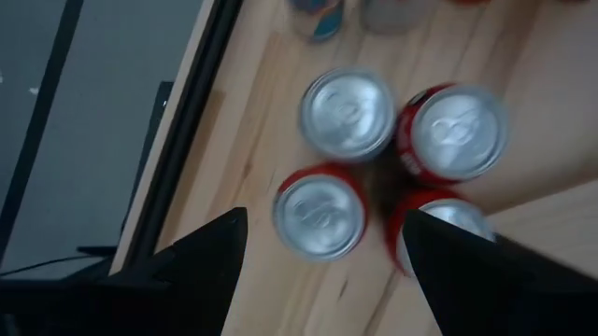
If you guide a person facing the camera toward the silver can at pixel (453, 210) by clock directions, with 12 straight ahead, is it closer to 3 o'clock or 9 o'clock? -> 9 o'clock
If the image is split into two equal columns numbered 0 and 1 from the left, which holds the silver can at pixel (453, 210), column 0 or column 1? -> Column 1
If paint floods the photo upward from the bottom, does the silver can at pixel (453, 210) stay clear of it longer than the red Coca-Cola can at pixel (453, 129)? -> No
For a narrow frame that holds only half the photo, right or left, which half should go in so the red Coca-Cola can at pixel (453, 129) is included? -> Right
